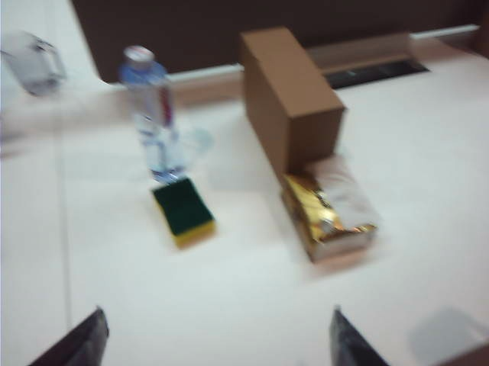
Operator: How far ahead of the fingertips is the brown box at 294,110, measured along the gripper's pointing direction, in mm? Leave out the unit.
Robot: 426
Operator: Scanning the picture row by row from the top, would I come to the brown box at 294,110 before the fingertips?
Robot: yes
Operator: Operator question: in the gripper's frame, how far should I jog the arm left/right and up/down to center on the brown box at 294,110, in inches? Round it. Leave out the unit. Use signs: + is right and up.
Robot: 3, -3
